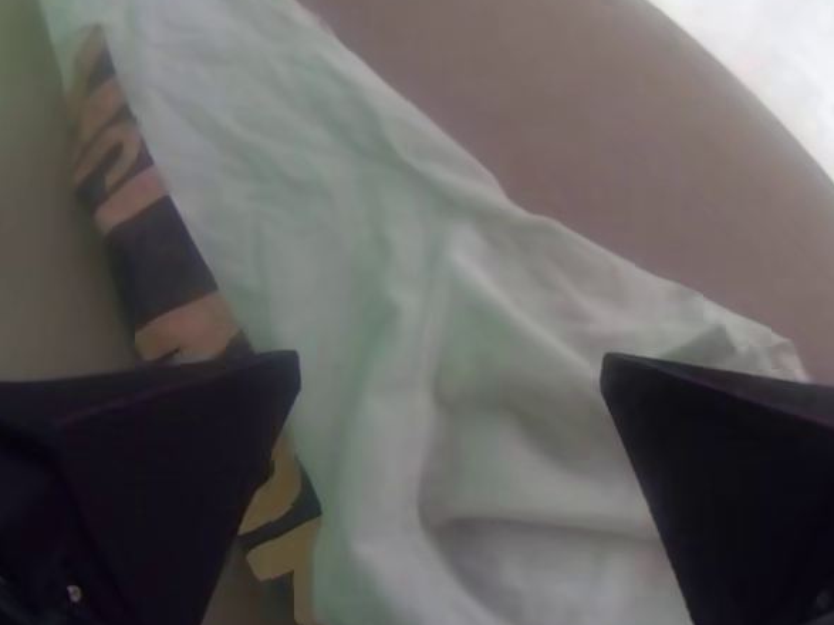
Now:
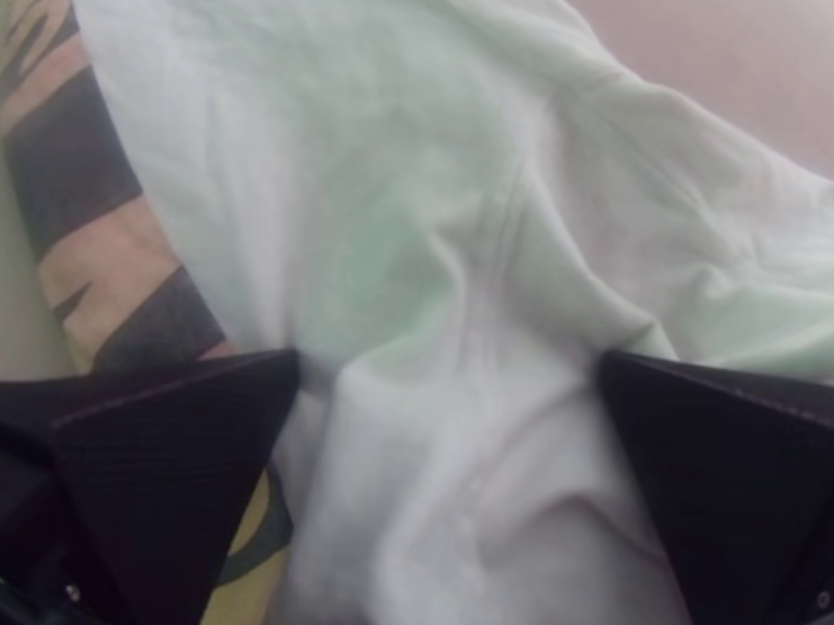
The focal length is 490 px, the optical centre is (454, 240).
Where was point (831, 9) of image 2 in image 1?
[708, 156]
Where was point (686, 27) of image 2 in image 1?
[576, 202]
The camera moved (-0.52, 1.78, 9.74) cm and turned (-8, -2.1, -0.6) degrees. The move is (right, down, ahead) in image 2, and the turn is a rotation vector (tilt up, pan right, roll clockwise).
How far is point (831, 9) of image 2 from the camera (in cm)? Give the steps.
Match in image 1: (708, 156)
Lens distortion: too large to triangulate
Depth ≈ 14.9 cm
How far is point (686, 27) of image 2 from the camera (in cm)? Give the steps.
Match in image 1: (576, 202)
Lens distortion: too large to triangulate
Depth ≈ 13.4 cm
